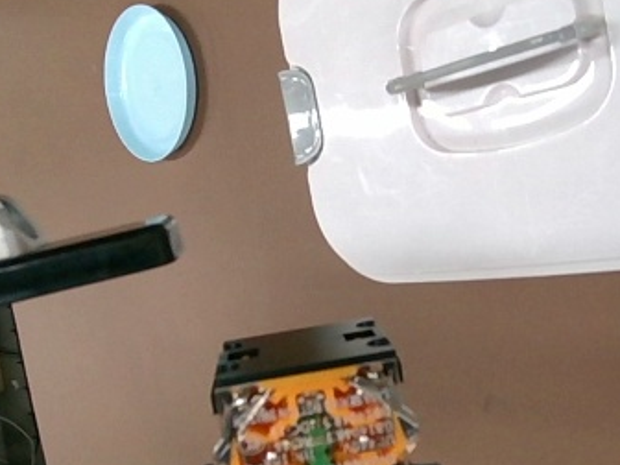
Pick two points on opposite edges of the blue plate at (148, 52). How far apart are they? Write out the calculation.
True size ≈ 18.2 cm
Edges: (151, 8), (151, 161)
Size in pixels = 161 − 8 = 153 px
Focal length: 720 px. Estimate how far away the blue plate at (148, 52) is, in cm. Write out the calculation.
Depth = focal length × true size / size in pixels = 720 × 18.2 / 153 = 85.6 cm
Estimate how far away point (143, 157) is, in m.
0.886
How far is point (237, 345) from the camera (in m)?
0.150
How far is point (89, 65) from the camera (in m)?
0.980
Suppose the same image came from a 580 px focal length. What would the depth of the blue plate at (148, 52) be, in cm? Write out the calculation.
Depth = focal length × true size / size in pixels = 580 × 18.2 / 153 = 69.0 cm
